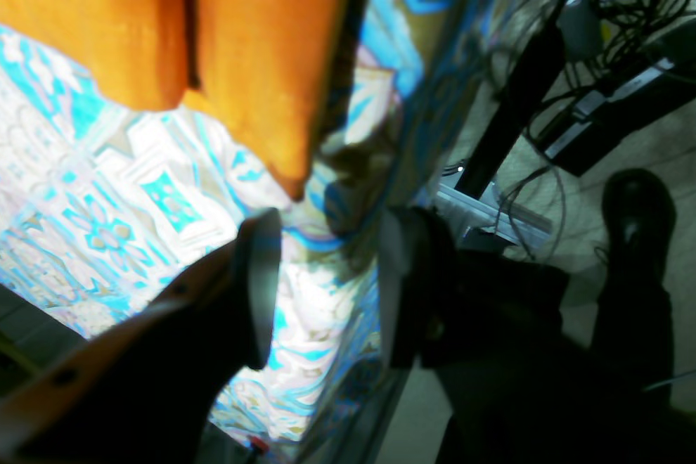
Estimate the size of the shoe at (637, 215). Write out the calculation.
Real size ≈ 19.9 cm
Endpoints: (628, 273), (645, 170)
Size in pixels = √((645 − 628)² + (273 − 170)²) = 104 px
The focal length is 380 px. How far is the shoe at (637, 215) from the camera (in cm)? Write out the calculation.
Distance = focal length × real size / size in pixels = 380 × 19.9 / 104 = 72.7 cm
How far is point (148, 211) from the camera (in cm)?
19.7
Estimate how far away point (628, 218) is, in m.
0.75
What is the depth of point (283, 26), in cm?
8.5
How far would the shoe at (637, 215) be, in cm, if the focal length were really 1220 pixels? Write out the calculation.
Distance = focal length × real size / size in pixels = 1220 × 19.9 / 104 = 233.4 cm
